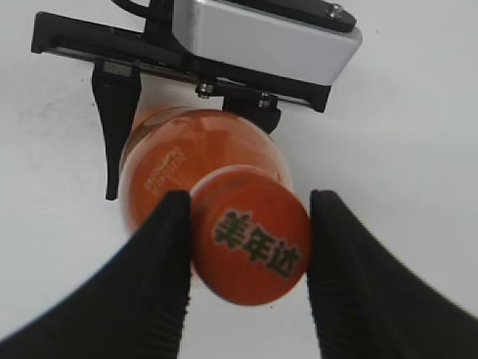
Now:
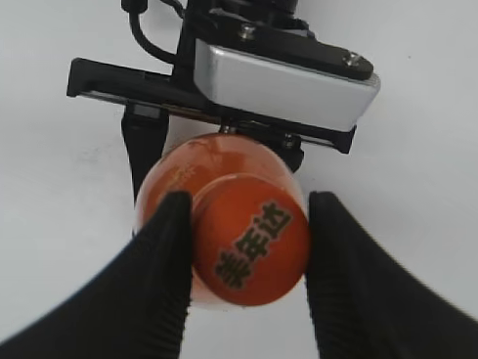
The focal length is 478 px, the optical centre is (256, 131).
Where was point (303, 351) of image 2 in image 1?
[262, 314]
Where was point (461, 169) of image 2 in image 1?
[432, 141]
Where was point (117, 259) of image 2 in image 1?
on the gripper
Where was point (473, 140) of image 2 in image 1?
[446, 112]
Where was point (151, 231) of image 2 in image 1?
on the gripper
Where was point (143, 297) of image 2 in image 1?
on the gripper
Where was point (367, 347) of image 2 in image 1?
on the gripper
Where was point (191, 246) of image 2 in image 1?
on the gripper
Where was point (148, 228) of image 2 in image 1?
on the gripper
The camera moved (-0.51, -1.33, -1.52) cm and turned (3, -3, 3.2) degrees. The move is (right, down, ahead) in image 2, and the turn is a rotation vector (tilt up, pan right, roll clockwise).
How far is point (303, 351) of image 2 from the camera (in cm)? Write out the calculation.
Same point in image 1: (262, 314)
Lens distortion: small
Without the rotation = (262, 314) rotated by (-3, 3, -3.2) degrees = (299, 342)
Disparity in y = 342 - 351 = -9 px, too small to triangulate
Depth: about 42.1 cm
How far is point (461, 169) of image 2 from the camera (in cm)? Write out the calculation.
Same point in image 1: (432, 141)
Lens distortion: small
Without the rotation = (432, 141) rotated by (-3, 3, -3.2) degrees = (462, 156)
Disparity in y = 156 - 169 = -13 px
Pixels from centre = 156 - 131 = 25 px
Depth = (focal length * move down - pixels from centre * move ahead) / disparity = (478 * (-1.33) - 25 * (-1.52)) / (-13) = (-635.74 - (-38)) / (-13) = -597.74 / (-13) = 46.0 cm
